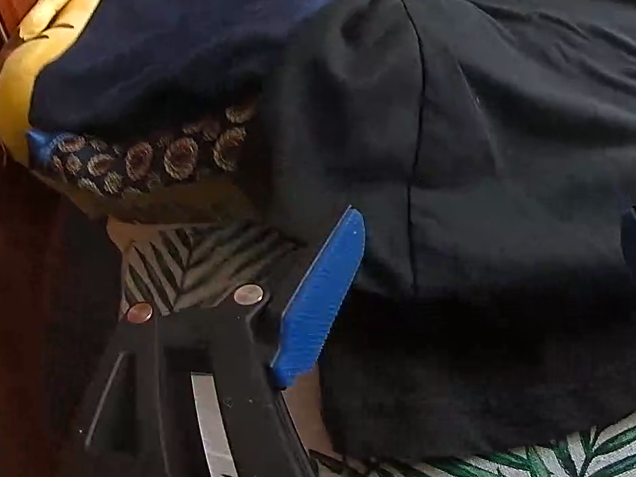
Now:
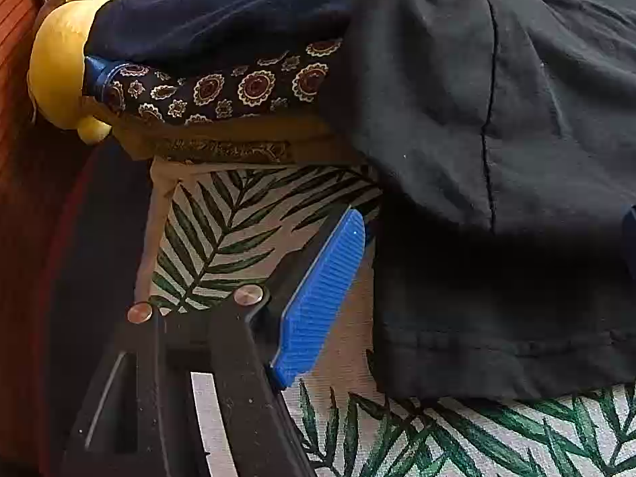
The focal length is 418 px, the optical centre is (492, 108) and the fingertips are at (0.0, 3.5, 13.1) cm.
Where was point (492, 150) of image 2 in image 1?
[418, 204]
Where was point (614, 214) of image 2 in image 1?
[552, 259]
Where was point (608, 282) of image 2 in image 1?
[556, 333]
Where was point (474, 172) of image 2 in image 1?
[397, 234]
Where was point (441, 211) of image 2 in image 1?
[360, 282]
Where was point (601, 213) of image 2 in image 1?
[536, 261]
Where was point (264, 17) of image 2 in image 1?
[183, 83]
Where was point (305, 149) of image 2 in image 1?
[240, 210]
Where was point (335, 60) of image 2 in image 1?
[252, 125]
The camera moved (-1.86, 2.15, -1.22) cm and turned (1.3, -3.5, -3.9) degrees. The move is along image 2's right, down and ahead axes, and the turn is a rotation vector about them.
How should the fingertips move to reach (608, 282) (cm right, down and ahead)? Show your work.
Same point in image 1: (556, 333)
Lens distortion: too large to triangulate
Depth by eye: about 15.1 cm
Right of the camera: about 4.6 cm
Down from the camera: about 6.9 cm
From the fingertips = (right, down, depth) - fingertips = (4.6, 6.9, 15.1) - (0.0, 3.5, 13.1) = (4.6, 3.4, 2.0) cm
Would closing now pinch that exact spot? no
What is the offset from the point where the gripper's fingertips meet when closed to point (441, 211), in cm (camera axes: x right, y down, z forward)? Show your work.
Same point in image 1: (360, 282)
Lens distortion: too large to triangulate
Depth by eye: about 13.1 cm
Right of the camera = (x - centre x) * depth / focal length = (441 - 492) * 13.1 / 418 = -1.6 cm
Down from the camera = (y - centre y) * depth / focal length = (211 - 108) * 13.1 / 418 = 3.2 cm
From the fingertips = (right, down, depth) - fingertips = (-1.6, 3.2, 13.1) - (0.0, 3.5, 13.1) = (-1.6, -0.3, 0.0) cm
Would closing now pinch that exact spot? yes
